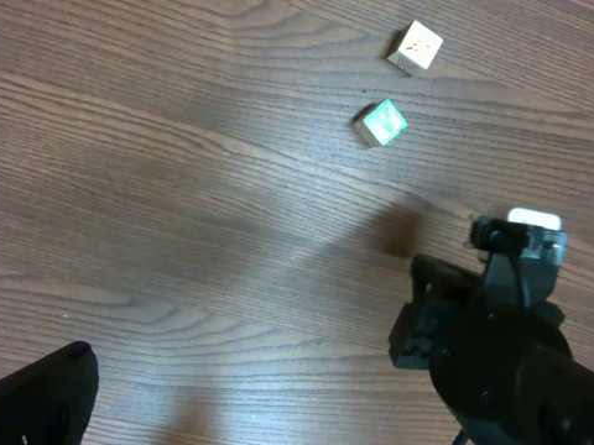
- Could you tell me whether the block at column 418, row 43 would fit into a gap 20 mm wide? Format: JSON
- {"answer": false}
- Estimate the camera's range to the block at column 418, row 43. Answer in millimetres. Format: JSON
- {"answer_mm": 337}
